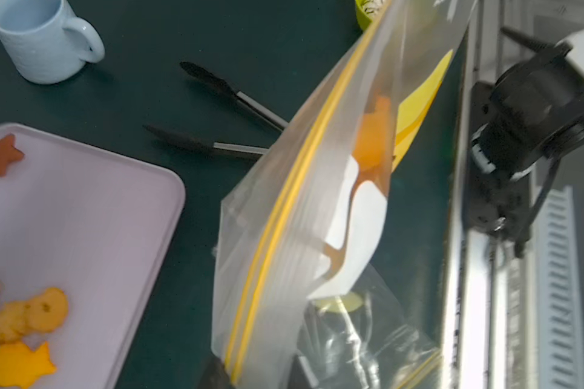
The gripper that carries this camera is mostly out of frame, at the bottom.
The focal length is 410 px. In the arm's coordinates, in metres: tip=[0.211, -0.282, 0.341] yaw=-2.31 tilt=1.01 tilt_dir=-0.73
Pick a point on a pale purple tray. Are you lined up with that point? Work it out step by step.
Pale purple tray: pixel (70, 223)
Where the gripper would land if lowered vertically: (252, 382)
Error right in the picture: about -0.208 m
Error up in the picture: about 0.164 m
Picture right, in the arm's axes = (cos(yaw), sin(yaw)) = (cos(-2.31), sin(-2.31)) = (-0.674, -0.739)
Picture up, in the arm's axes = (-sin(yaw), cos(yaw)) = (0.739, -0.674)
Move = error right * picture right + error up * picture up = -0.208 * (-0.674, -0.739) + 0.164 * (0.739, -0.674) = (0.261, 0.043) m
New position = tip + move = (0.211, -0.282) + (0.261, 0.043) = (0.472, -0.239) m
Length of the move = sqrt(0.261^2 + 0.043^2) = 0.265 m
Lined up (within 0.02 m)? 0.265 >= 0.02, so no
